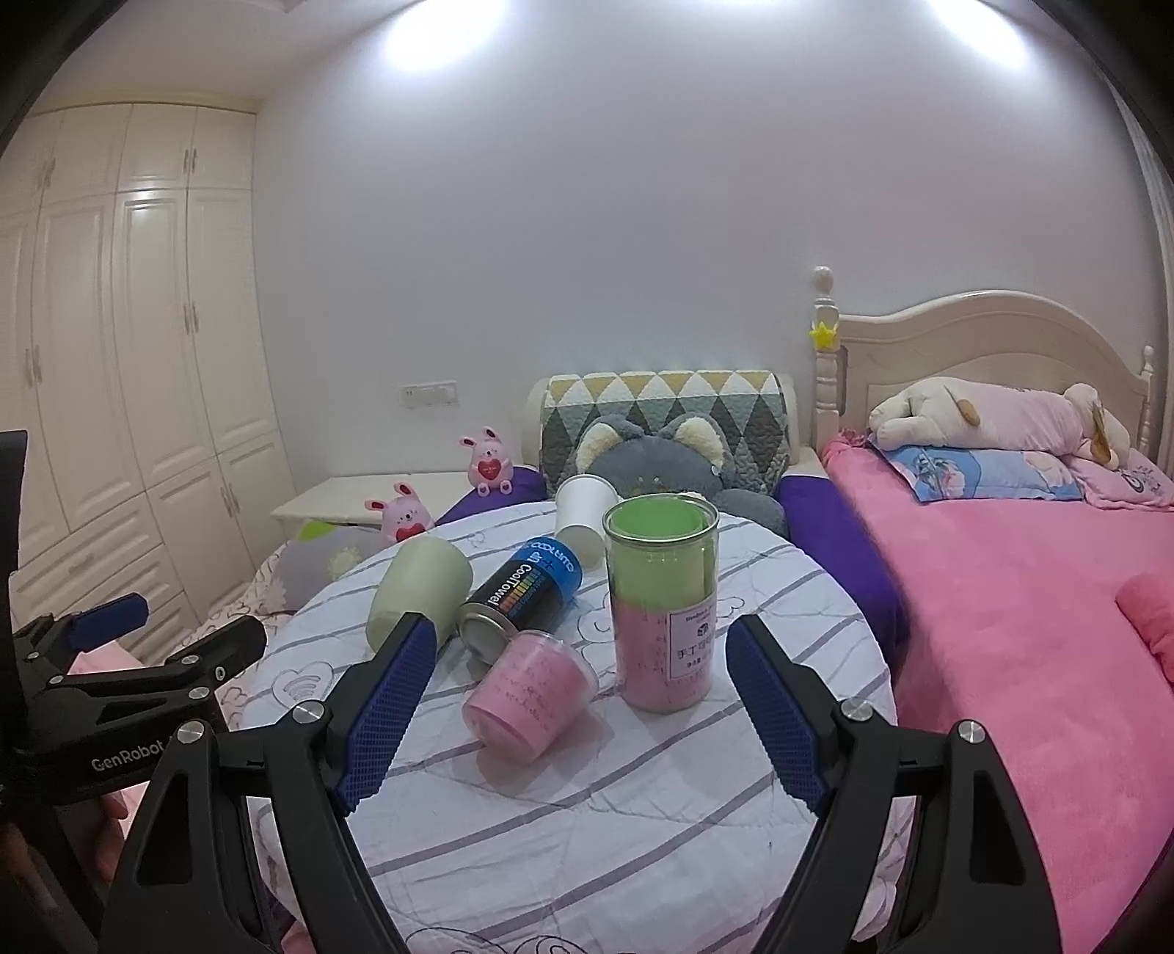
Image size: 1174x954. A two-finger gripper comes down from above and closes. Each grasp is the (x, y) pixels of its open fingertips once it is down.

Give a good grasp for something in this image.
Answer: [[588, 564], [734, 559]]

